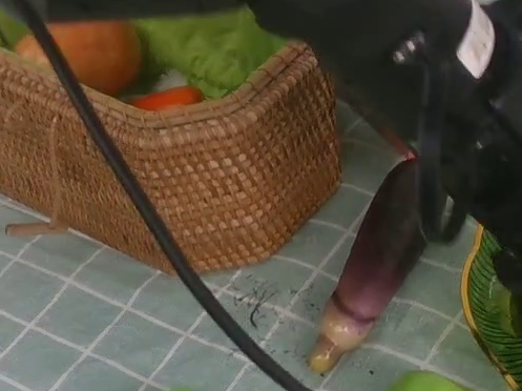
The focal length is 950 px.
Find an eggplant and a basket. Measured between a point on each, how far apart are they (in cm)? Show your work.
Eggplant: pixel (391, 243), depth ≈ 57.6 cm
Basket: pixel (232, 156), depth ≈ 54.9 cm
Offset across the image ≈ 10.7 cm
Depth offset = 57.6 - 54.9 = 2.7 cm
Straight-line distance = sqrt(offset across the image^2 + depth offset^2) = sqrt(10.7^2 + 2.7^2) = 11.0 cm
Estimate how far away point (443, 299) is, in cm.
58.3
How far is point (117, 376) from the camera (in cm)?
57.6
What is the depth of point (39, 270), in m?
0.65
